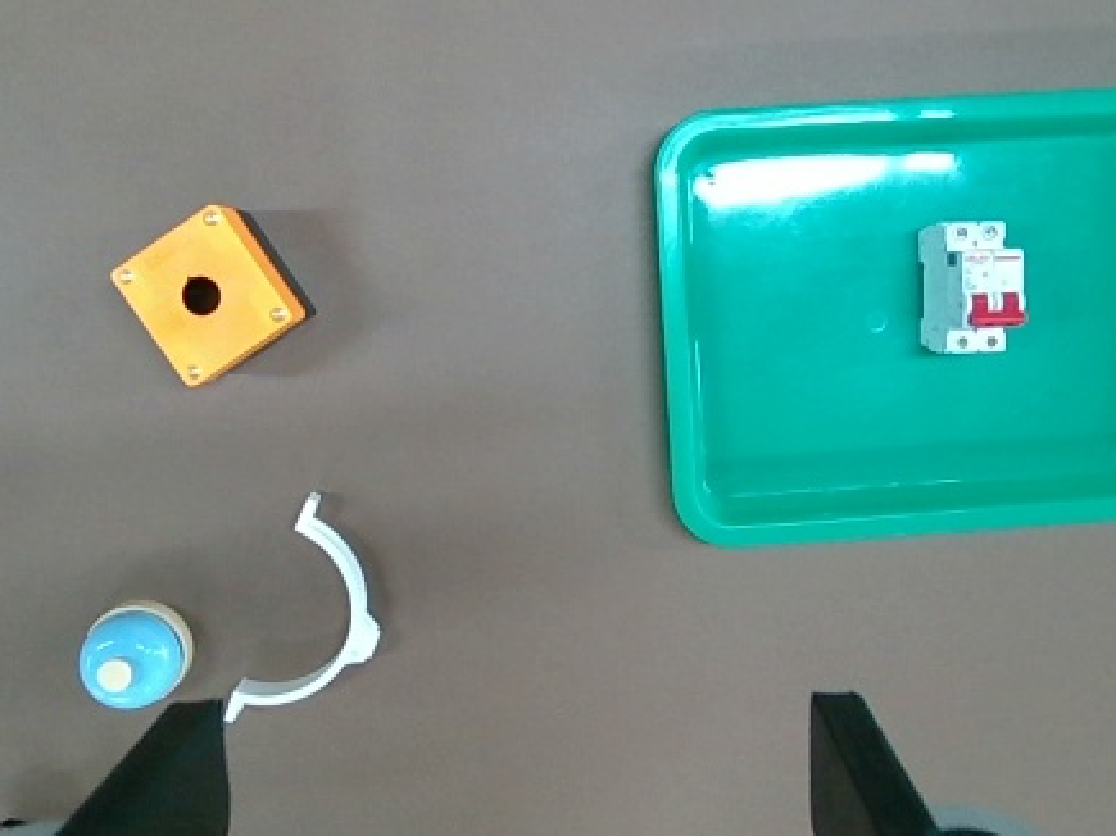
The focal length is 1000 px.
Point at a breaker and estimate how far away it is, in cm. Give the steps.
Location: (973, 273)
Edge pixels: (971, 221), (975, 351)
Apparent size = √((975 - 971)² + (351 - 221)²) = 130 px
Physical size ≈ 7.7 cm
Depth = focal length × physical size / apparent size = 1000 × 7.7 / 130 = 59.2 cm
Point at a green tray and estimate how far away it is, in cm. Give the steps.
Location: (819, 426)
Edge pixels: (924, 101), (949, 529)
Apparent size = √((949 - 924)² + (529 - 101)²) = 429 px
Physical size ≈ 26.1 cm
Depth = focal length × physical size / apparent size = 1000 × 26.1 / 429 = 60.8 cm
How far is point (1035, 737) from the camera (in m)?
0.656
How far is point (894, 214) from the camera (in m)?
0.623
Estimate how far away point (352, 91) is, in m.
0.606
